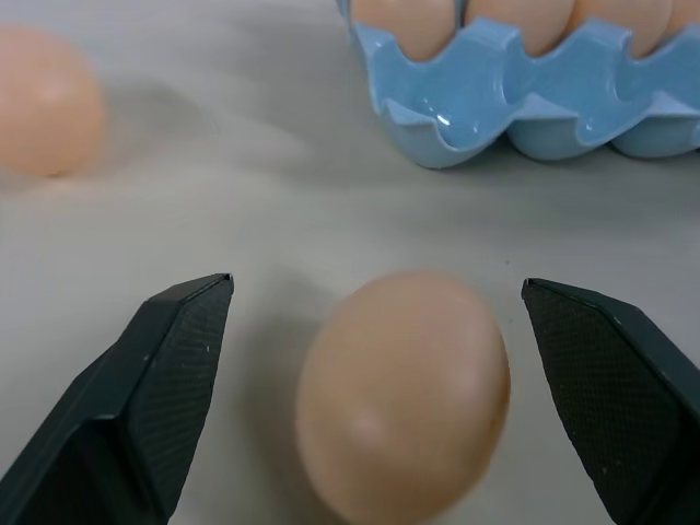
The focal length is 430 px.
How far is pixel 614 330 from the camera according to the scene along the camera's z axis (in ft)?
0.229

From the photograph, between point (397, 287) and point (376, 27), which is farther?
point (376, 27)

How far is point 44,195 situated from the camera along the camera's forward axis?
0.147m

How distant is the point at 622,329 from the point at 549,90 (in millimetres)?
144

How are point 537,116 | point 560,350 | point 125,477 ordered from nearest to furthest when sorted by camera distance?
point 125,477 → point 560,350 → point 537,116

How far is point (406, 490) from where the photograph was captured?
0.071 m

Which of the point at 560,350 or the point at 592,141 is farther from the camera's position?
the point at 592,141

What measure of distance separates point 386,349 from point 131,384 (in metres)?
0.042

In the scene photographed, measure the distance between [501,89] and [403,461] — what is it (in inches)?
5.94

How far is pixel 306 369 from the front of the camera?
0.289 feet

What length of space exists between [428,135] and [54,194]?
13.0 cm

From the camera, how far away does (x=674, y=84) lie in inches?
7.15

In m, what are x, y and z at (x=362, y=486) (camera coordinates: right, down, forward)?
(0.003, 0.037, 0.072)

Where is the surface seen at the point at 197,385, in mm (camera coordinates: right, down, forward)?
(-27, 22, 78)

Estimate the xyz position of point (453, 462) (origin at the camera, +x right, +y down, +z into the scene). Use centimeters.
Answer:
(1.8, 3.3, 7.2)

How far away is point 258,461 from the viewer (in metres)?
0.091

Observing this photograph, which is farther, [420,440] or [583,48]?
[583,48]

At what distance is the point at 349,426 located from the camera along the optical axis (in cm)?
7.3

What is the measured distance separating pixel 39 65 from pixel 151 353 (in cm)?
12.2

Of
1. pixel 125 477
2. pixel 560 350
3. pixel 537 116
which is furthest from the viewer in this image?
pixel 537 116

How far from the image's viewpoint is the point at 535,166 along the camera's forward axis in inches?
7.17

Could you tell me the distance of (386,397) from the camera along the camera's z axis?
73 mm

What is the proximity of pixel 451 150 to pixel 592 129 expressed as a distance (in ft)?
0.219
